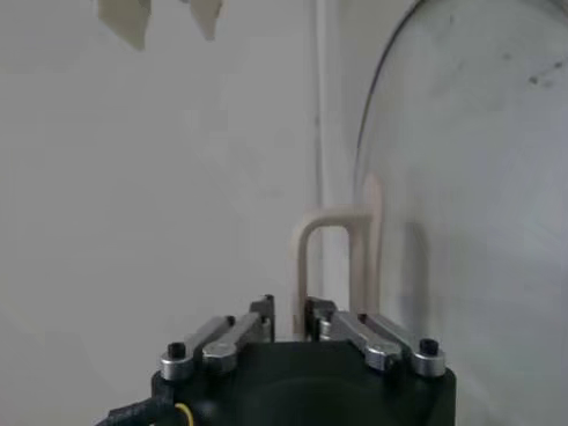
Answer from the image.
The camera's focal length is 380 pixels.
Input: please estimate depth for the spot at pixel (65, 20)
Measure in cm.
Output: 54.1 cm
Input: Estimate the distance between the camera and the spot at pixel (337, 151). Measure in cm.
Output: 44.3 cm
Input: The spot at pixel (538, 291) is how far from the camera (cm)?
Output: 12.5 cm
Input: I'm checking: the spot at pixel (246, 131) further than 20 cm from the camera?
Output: yep
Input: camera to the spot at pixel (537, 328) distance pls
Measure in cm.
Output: 12.6 cm
